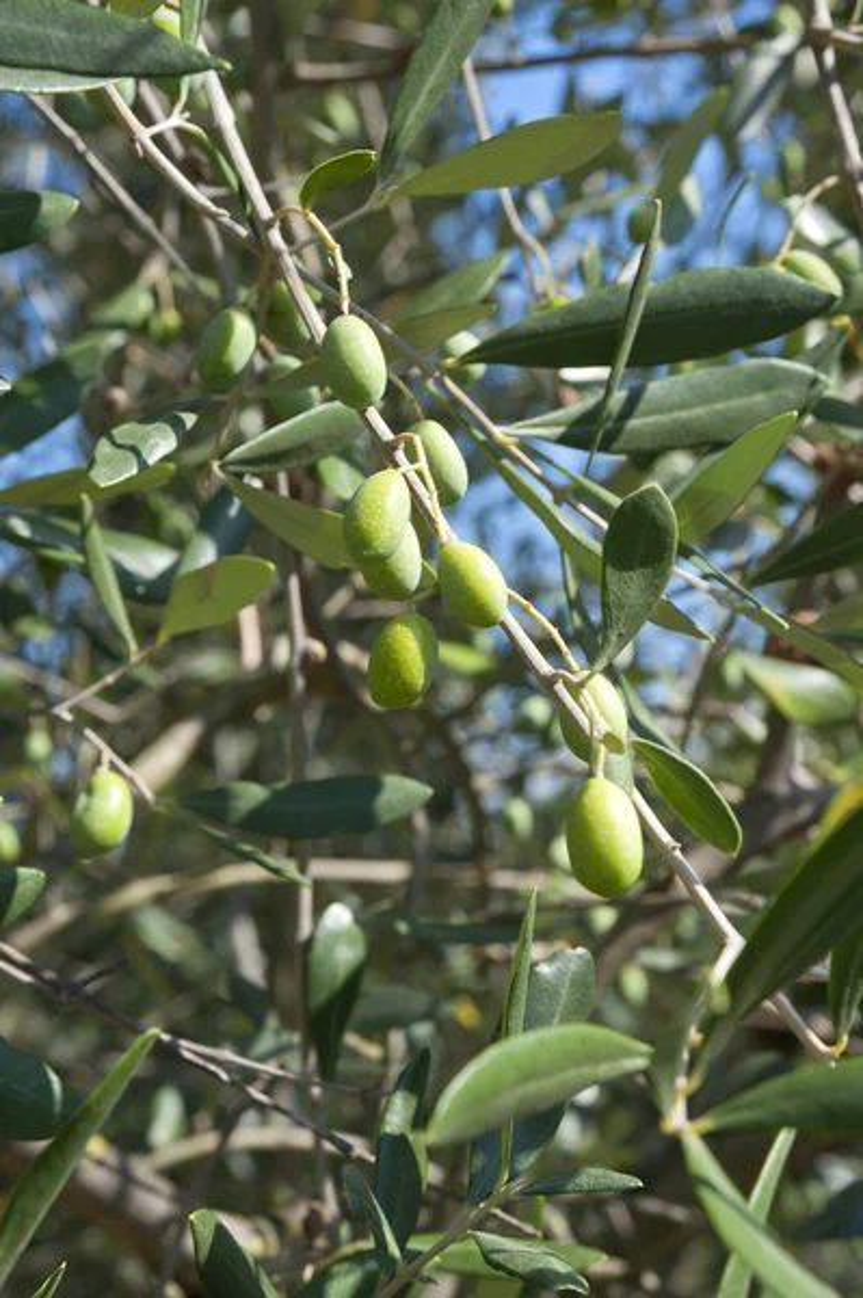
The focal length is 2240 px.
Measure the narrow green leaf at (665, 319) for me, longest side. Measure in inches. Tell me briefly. 2.7 inches, roughly.
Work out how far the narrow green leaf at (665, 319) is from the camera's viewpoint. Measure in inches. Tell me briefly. About 16.3 inches from the camera.
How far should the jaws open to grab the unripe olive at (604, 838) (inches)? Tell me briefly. Somewhere near 0.4 inches.
